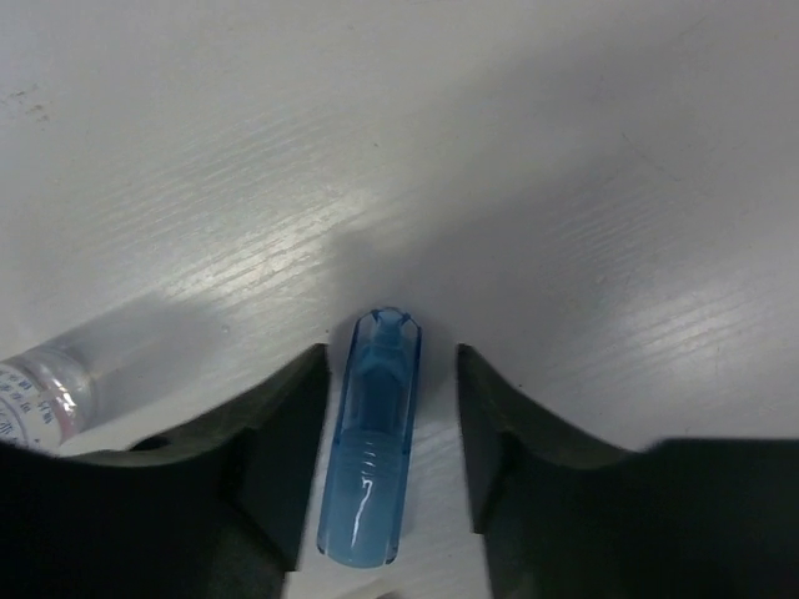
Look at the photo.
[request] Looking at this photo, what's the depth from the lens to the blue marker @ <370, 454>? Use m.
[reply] around 0.147 m
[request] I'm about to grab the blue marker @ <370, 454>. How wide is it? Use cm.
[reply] around 2.4 cm
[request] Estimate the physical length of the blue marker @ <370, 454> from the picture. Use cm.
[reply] around 8.4 cm
